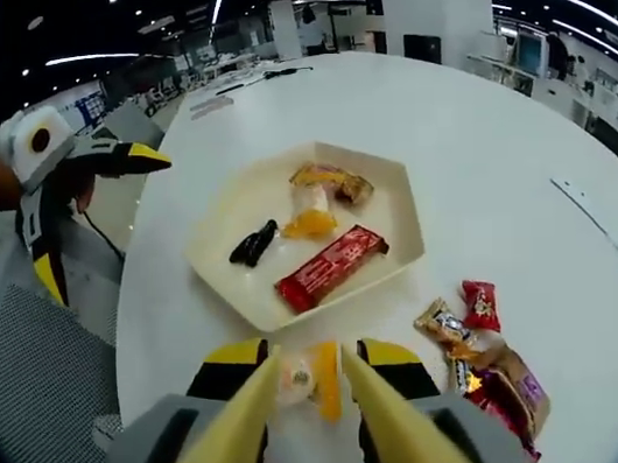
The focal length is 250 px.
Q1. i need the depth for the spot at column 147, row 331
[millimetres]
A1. Depth: 177 millimetres.

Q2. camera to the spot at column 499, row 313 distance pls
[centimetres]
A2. Close to 13.7 centimetres.

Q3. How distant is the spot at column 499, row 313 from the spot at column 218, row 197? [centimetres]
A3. About 28.3 centimetres, straight-line.

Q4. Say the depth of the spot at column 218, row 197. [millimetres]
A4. Close to 250 millimetres.

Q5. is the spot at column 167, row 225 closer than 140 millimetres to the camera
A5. No.

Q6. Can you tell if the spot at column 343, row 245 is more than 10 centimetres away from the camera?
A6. Yes.

